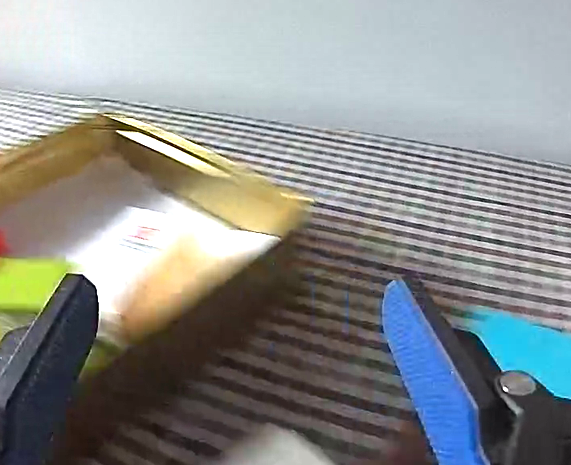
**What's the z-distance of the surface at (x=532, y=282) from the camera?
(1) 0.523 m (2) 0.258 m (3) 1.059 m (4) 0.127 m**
2

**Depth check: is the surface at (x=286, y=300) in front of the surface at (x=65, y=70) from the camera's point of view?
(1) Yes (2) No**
1

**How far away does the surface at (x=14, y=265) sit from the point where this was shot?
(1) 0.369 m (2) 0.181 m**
2

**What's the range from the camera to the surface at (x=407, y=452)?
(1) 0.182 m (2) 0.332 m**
1

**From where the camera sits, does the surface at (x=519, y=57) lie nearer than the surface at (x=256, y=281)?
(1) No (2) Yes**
1

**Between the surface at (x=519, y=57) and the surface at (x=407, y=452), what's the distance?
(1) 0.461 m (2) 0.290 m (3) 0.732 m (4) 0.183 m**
2

